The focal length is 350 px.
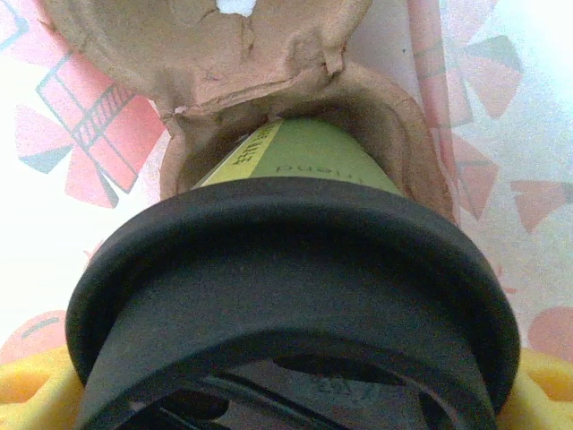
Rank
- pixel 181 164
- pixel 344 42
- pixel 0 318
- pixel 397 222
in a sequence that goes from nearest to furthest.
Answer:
pixel 397 222 → pixel 344 42 → pixel 181 164 → pixel 0 318

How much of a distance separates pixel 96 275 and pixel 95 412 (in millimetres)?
22

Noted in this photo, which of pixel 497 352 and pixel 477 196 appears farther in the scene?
pixel 477 196

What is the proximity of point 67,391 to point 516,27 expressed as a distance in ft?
0.61

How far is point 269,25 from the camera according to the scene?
135 mm

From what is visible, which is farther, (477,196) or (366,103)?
(477,196)

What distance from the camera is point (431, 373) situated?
0.05m

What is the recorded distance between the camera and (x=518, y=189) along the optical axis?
17.1 cm

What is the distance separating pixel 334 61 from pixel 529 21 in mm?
80

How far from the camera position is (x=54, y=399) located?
6.3 cm

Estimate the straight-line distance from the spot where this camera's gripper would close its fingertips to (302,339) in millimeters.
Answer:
50

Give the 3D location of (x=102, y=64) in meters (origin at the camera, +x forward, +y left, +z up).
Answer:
(0.141, 0.074, 0.062)

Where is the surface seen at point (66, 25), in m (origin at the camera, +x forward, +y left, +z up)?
(0.136, 0.086, 0.076)

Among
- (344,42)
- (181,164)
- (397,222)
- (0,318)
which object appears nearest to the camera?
(397,222)

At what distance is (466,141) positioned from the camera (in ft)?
0.53

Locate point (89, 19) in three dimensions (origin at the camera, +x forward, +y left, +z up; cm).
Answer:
(13.4, 7.6, 7.7)

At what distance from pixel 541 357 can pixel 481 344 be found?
0.055ft

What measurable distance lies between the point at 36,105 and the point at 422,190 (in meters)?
0.18

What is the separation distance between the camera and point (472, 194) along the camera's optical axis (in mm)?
174

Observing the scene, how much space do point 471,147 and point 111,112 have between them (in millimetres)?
169

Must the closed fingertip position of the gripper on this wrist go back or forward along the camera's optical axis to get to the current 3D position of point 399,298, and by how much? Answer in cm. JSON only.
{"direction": "back", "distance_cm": 3.8}

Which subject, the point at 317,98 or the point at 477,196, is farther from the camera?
the point at 477,196

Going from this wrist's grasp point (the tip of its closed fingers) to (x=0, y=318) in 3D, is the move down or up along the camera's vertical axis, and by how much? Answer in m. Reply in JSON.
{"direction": "down", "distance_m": 0.027}

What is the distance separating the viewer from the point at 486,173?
0.552ft

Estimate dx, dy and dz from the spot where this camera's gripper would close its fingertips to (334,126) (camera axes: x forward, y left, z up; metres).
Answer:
(0.050, -0.019, 0.073)

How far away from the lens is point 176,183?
0.517 feet

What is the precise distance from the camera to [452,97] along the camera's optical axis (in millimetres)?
153
